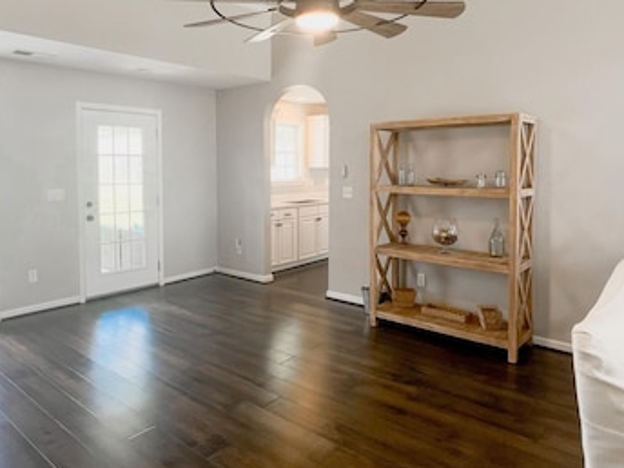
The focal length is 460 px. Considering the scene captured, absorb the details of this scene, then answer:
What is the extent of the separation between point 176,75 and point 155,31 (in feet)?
2.89

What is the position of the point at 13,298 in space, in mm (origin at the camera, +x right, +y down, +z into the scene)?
(-2880, 602, 4287)

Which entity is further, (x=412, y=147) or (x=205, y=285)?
(x=205, y=285)

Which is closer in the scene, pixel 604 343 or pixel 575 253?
pixel 604 343

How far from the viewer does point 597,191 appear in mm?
3581

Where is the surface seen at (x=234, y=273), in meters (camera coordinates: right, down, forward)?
(-1.05, 0.48, 6.09)

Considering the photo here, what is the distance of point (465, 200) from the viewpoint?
13.5ft

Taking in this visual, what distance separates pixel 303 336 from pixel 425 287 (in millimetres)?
1273

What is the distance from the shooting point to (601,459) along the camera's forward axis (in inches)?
63.3

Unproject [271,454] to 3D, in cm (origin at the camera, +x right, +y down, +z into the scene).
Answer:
(-23, 109, 246)

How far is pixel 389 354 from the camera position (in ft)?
12.2

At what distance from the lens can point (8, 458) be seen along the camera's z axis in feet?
7.64

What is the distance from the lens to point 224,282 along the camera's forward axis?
579 cm

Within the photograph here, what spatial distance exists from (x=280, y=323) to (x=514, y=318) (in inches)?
75.2

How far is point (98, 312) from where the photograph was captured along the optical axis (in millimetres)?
4514

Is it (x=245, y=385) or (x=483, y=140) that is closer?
(x=245, y=385)

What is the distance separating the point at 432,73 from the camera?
13.5ft

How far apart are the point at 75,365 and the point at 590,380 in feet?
10.4

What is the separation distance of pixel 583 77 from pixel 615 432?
284 cm

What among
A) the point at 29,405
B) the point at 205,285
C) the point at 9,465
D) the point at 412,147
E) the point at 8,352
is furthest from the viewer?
the point at 205,285

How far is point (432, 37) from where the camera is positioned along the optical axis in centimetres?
405

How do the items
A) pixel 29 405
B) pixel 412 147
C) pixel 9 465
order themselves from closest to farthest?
1. pixel 9 465
2. pixel 29 405
3. pixel 412 147

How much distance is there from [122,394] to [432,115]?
10.8 feet
